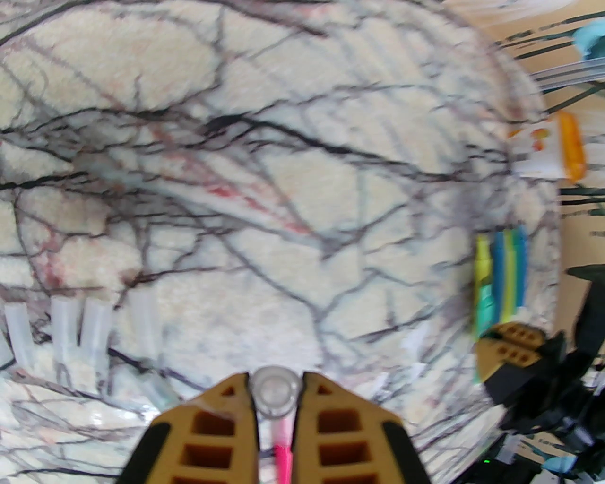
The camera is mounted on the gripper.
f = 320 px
> How far from the camera would you say the surface at x=527, y=164 is?
1: 13 cm 2: 6 cm 3: 29 cm
3: 29 cm
> Tell me the distance from the camera to the surface at x=264, y=328.
1: 19 cm 2: 38 cm
1: 19 cm
> Identify whichever of the surface at x=359, y=455 and the surface at x=498, y=267 lies farther from the camera.
1: the surface at x=359, y=455 2: the surface at x=498, y=267
2: the surface at x=498, y=267
> what depth is the surface at x=268, y=302 at
1: 12 cm 2: 19 cm
2: 19 cm
> need distance the surface at x=359, y=210 to the surface at x=498, y=267
1: 11 cm 2: 21 cm
2: 21 cm
> Need depth of the surface at x=360, y=349 from the camera.
1: 13 cm 2: 5 cm 3: 21 cm 4: 8 cm
3: 21 cm
